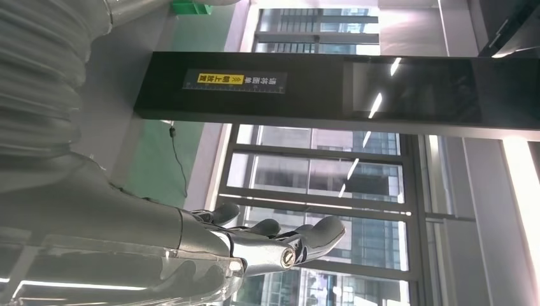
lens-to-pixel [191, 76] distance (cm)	56
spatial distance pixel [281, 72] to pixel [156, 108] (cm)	26
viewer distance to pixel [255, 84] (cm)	54
